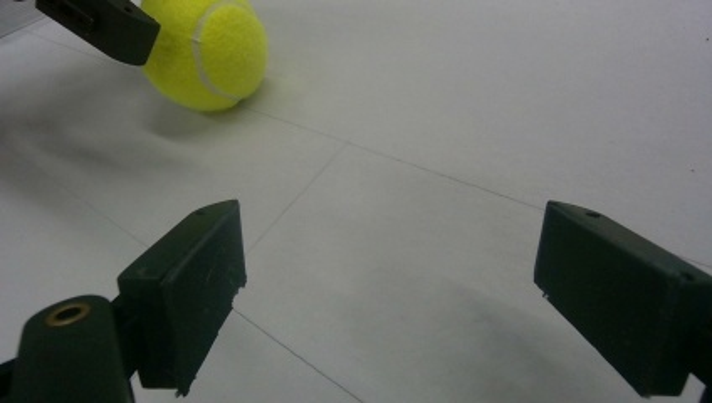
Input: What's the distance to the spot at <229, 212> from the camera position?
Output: 8.8 centimetres
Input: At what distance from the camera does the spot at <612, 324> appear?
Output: 7.1 centimetres
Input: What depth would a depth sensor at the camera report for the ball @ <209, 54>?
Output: 17.3 centimetres
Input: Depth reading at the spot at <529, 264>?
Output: 12.8 centimetres
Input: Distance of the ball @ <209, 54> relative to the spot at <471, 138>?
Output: 13.1 centimetres
